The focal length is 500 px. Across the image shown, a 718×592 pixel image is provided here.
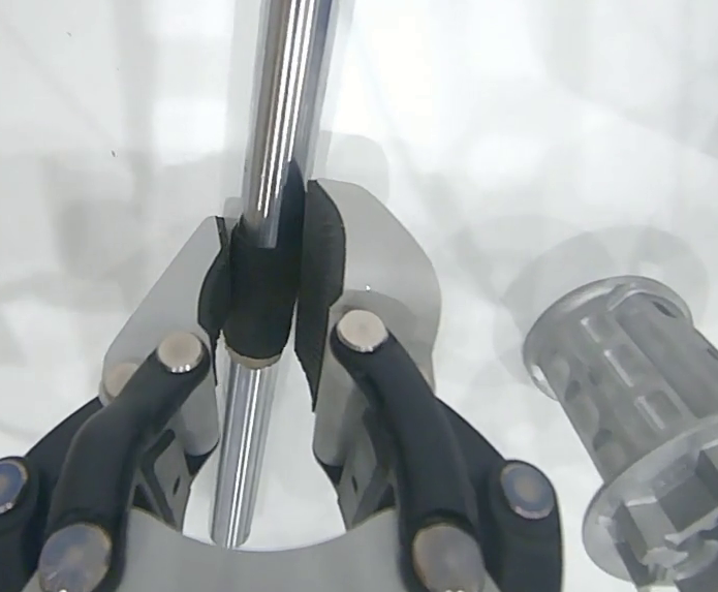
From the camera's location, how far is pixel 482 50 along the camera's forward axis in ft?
0.38

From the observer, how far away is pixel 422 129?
0.12 m

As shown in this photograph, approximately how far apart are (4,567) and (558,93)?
0.14m

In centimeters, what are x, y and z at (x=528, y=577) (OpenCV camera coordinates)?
(2.2, 3.7, 7.6)

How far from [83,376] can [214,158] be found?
3.48 inches

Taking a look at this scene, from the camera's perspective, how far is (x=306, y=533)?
221mm

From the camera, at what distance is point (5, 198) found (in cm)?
12.8

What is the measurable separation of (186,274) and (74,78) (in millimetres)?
64

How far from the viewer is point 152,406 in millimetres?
79

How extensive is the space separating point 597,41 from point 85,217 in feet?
0.47

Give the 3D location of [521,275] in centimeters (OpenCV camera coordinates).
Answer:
(4.4, -0.5, 14.8)

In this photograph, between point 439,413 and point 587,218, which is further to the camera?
point 587,218

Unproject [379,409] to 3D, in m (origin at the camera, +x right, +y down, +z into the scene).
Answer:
(0.003, 0.017, 0.082)

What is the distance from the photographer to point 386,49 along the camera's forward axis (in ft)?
0.37

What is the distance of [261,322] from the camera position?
0.407ft

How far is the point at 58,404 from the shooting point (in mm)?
167

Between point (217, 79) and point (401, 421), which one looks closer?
point (401, 421)

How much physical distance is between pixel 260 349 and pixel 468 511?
6.7 centimetres

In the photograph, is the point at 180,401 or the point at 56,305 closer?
the point at 180,401

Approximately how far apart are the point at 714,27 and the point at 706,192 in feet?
0.14

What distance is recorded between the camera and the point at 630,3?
113 mm
